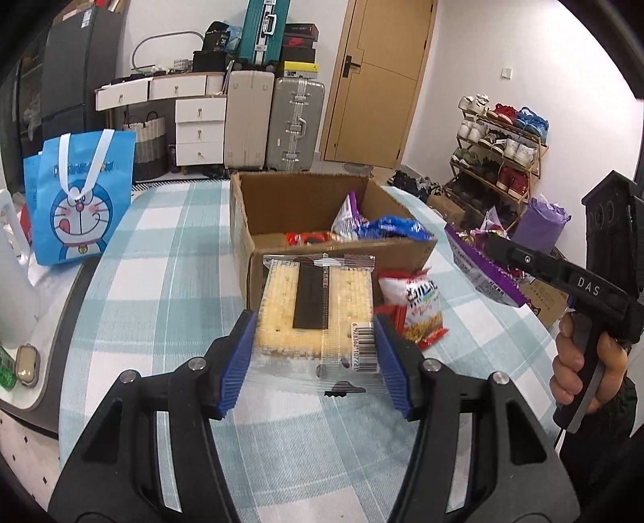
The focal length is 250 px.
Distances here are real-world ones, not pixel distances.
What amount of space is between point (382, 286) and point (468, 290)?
243 mm

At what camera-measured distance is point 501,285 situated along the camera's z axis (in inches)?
6.35

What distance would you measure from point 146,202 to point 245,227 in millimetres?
401

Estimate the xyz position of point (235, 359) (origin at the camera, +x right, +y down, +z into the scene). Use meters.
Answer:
(-0.029, 0.040, 0.082)

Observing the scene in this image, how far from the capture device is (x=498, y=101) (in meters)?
1.58

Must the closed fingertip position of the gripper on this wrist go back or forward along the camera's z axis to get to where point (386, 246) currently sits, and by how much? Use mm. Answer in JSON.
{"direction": "forward", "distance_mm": 135}

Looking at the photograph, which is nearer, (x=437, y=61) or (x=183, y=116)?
(x=183, y=116)

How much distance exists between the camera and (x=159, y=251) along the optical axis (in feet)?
1.17

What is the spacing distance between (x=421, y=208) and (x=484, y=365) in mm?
497

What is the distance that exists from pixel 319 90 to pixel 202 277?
1.78m

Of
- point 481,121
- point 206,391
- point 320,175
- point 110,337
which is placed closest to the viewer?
point 206,391

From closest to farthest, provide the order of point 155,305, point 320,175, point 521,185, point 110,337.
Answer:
point 110,337 → point 155,305 → point 320,175 → point 521,185

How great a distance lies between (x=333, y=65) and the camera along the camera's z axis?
7.154 ft

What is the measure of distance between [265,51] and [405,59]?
1.97 m

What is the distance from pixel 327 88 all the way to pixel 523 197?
2.25m

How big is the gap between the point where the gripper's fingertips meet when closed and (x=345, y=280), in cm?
2.7

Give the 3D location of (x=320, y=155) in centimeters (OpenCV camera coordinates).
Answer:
(6.5, -117.5, 284.2)

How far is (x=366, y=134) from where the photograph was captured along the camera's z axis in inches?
111.16

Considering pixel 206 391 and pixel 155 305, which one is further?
pixel 155 305

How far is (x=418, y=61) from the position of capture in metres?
2.29

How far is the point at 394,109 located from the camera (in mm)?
2685

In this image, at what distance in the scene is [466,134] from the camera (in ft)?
5.38

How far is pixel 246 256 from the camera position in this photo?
234 millimetres

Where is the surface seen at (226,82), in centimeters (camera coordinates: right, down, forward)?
(-67.0, -128.9, 146.9)

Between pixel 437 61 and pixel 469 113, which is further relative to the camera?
pixel 437 61

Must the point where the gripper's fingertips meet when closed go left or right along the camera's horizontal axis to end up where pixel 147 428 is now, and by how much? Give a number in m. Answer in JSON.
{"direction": "left", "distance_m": 0.053}

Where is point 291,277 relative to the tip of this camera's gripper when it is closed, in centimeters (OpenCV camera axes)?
(-1.3, -2.1, 1.0)
